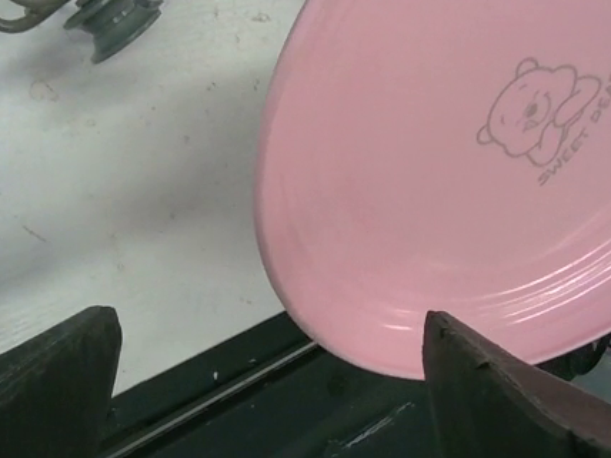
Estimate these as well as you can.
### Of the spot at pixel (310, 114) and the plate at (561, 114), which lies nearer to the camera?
The spot at pixel (310, 114)

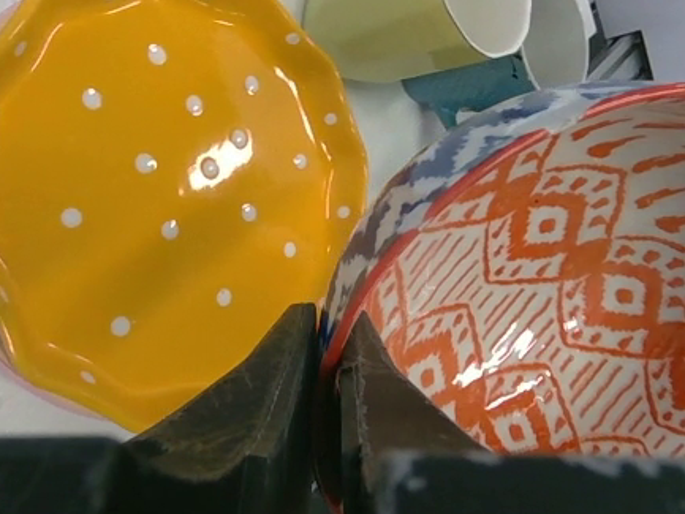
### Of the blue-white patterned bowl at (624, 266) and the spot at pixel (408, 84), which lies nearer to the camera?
The blue-white patterned bowl at (624, 266)

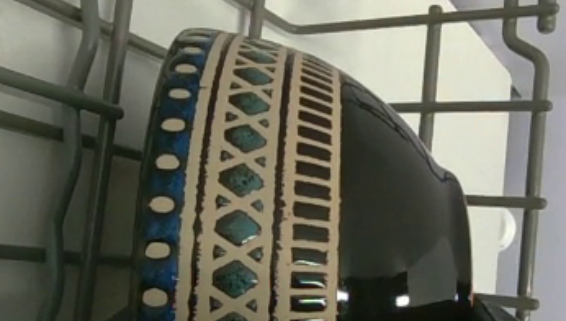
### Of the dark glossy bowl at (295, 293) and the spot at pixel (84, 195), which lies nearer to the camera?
The dark glossy bowl at (295, 293)

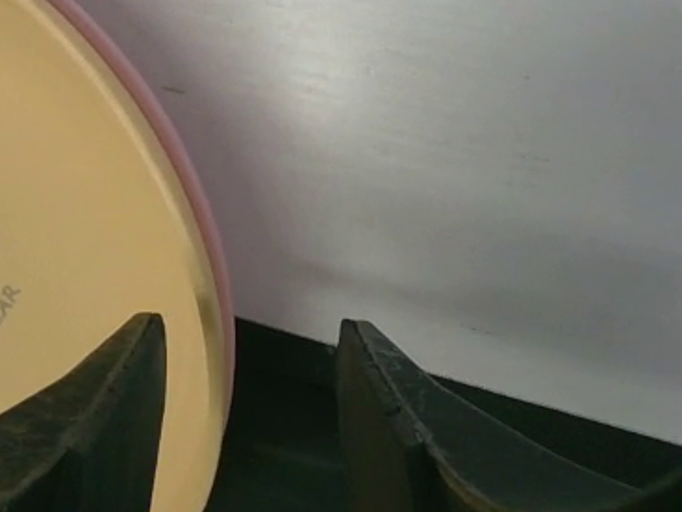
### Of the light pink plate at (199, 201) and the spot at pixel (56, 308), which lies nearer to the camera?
The light pink plate at (199, 201)

